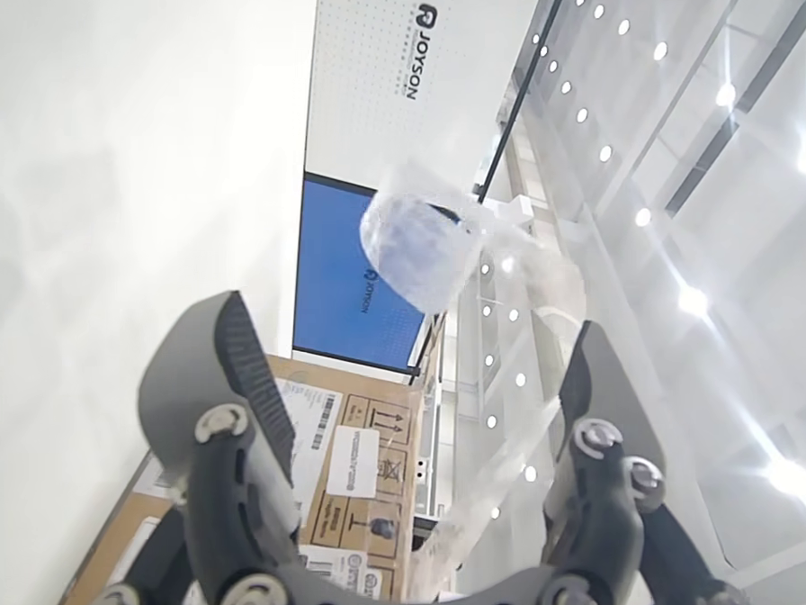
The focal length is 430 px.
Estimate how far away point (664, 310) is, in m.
5.390
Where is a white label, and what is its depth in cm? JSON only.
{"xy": [357, 446], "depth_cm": 29.3}
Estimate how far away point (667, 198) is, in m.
5.417
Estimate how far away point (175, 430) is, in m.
0.083
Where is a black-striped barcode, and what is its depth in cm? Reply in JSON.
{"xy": [325, 417], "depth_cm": 30.4}
